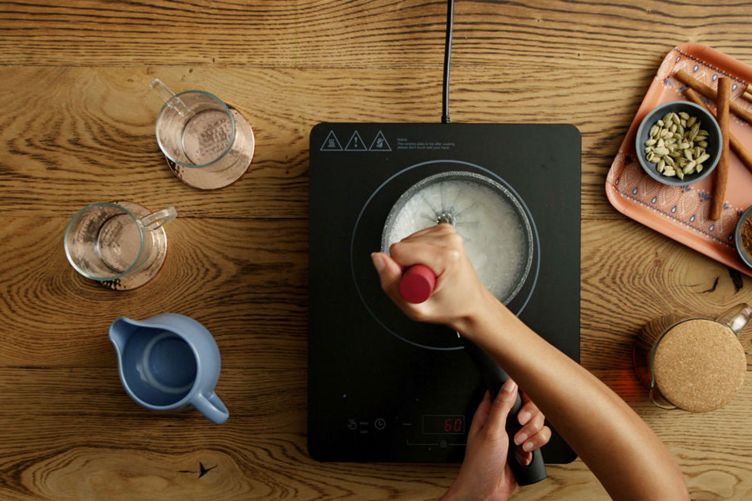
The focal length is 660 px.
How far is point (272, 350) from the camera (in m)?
0.690
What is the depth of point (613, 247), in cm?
69.3
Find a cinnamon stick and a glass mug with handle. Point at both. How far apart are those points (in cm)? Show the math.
Cinnamon stick: pixel (725, 151), depth ~ 66.6 cm
Glass mug with handle: pixel (113, 240), depth ~ 68.2 cm
Offset across the image ~ 62.8 cm
Depth offset = 68.2 - 66.6 = 1.6 cm
Distance = sqrt(offset across the image**2 + depth offset**2) = sqrt(62.8**2 + 1.6**2) = 62.8 cm
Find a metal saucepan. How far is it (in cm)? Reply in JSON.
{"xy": [487, 255], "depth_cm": 63.1}
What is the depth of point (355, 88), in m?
0.698
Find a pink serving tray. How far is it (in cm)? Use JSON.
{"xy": [741, 185], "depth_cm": 68.5}
